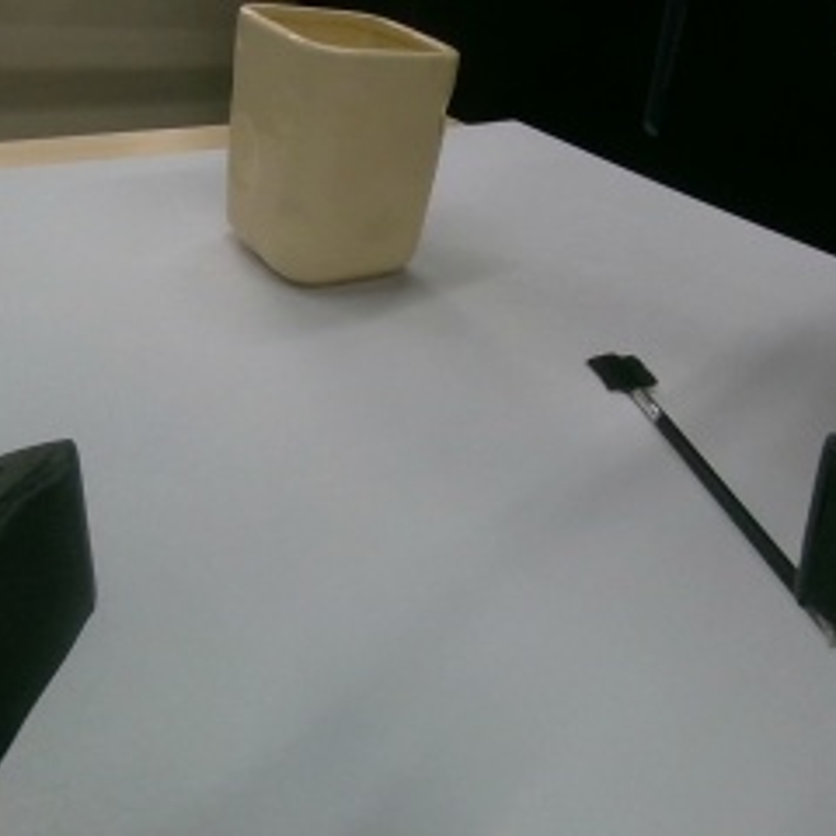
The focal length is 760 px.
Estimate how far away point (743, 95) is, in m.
0.872
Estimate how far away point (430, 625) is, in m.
0.218
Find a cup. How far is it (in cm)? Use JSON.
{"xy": [336, 141], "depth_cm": 32.1}
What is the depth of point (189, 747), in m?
0.177
